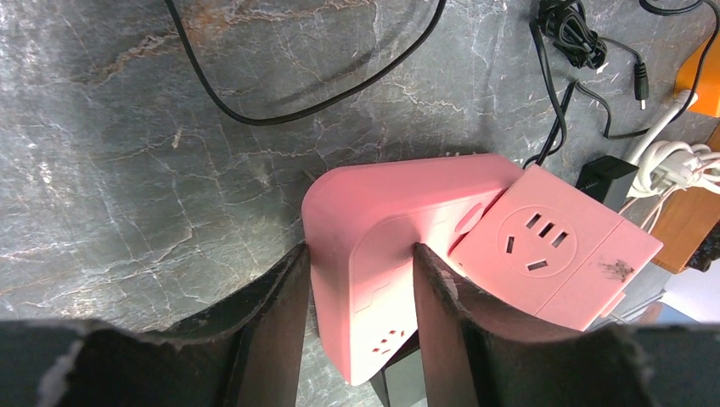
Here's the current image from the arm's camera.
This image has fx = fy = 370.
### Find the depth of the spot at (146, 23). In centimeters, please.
10.2 cm

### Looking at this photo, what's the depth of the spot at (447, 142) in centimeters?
19.0 cm

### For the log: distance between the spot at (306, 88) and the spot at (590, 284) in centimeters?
13.1 cm

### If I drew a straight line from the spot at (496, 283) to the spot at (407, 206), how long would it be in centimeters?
5.8 cm

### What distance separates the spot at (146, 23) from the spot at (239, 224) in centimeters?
7.7 cm

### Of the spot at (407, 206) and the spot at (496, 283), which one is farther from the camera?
the spot at (496, 283)

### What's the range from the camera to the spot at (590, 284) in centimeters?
13.9 cm

